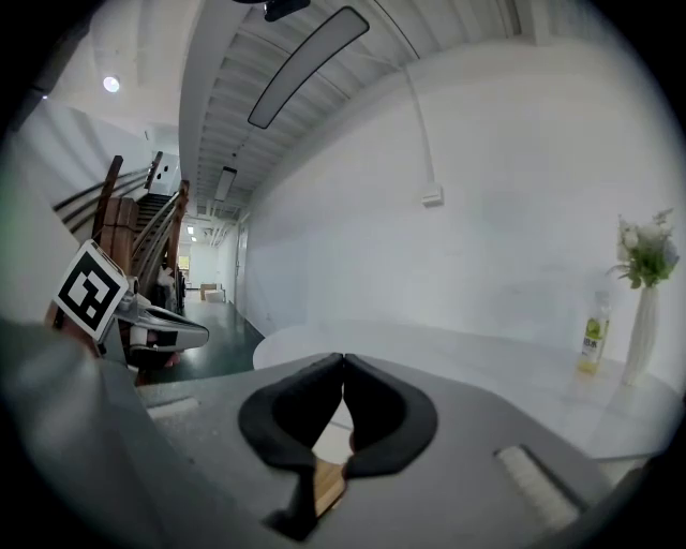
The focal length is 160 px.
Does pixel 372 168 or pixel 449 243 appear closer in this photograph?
pixel 449 243

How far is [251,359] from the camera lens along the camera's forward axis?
60.68 inches

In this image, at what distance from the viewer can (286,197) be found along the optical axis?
164.3 cm

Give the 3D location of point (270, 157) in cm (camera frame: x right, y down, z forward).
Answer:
(-104.9, -172.8, 191.6)

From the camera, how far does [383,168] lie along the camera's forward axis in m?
0.817

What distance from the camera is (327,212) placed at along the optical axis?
1.135 m

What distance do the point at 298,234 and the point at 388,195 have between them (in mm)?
893

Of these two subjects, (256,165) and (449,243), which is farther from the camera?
(256,165)

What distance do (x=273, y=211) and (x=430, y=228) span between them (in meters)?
1.865

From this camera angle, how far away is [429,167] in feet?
2.094

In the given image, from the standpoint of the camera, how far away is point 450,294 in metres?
0.590

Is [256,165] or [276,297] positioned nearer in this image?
[276,297]

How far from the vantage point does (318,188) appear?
1.230 metres

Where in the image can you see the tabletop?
(450, 349)

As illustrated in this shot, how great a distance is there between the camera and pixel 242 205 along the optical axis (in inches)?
118.06

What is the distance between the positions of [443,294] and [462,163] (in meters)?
0.588

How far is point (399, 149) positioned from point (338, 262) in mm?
767

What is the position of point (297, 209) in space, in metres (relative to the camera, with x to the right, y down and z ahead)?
(-0.437, -0.639, 1.450)
